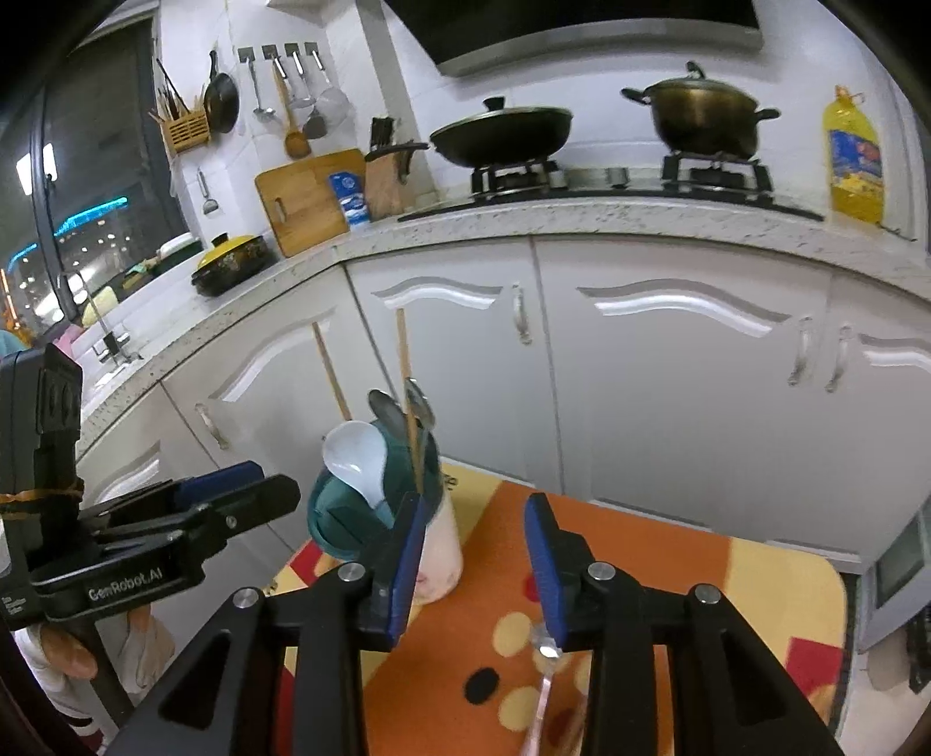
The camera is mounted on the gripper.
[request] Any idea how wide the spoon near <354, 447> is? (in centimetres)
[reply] About 6.0 cm
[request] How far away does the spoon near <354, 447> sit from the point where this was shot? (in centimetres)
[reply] About 29.7 cm
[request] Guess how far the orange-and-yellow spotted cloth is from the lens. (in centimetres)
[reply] About 23.4 cm
